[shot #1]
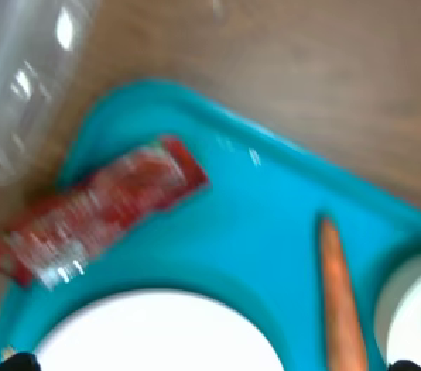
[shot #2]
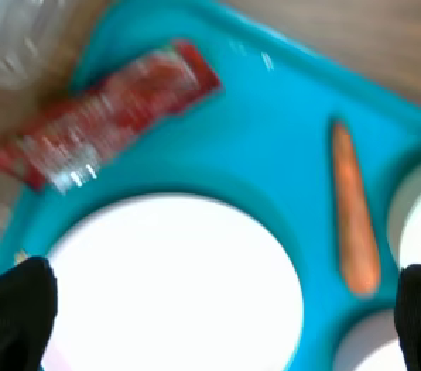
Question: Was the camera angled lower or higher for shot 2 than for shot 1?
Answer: lower

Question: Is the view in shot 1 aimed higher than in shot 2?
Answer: yes

